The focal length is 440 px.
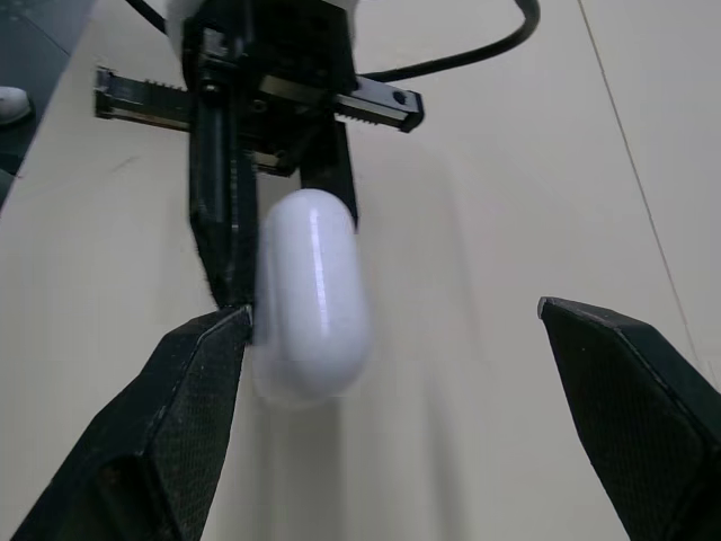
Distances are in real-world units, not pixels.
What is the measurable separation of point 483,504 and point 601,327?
157 millimetres

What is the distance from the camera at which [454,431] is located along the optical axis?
0.21 m

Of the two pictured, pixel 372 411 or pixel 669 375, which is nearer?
pixel 669 375

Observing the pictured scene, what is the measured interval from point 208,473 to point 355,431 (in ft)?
0.43

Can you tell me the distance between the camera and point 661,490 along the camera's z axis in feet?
0.21

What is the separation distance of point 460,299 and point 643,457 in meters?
0.18

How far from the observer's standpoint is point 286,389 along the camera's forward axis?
3.70 inches

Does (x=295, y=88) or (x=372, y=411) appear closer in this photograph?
(x=295, y=88)

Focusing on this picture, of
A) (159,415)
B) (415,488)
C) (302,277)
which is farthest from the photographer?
(415,488)

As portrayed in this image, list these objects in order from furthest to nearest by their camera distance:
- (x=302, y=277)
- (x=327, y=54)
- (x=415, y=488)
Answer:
(x=415, y=488)
(x=327, y=54)
(x=302, y=277)

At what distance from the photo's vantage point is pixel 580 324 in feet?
0.28

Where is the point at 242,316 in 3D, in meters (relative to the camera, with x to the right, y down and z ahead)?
(-0.025, 0.009, 0.092)

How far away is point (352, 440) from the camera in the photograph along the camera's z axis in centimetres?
19.7

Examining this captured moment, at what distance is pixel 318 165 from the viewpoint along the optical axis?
157 millimetres

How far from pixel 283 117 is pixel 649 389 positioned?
5.07 inches

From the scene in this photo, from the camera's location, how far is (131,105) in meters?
0.13

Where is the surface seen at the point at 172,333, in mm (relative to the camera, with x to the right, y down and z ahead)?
(-34, 11, 77)

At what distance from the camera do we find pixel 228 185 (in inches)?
4.68

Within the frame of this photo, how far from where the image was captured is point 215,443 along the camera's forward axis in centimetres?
8.0

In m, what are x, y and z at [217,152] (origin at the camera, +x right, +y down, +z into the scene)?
(-0.040, -0.034, 0.122)

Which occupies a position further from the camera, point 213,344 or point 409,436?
point 409,436

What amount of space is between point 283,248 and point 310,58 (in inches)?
2.56
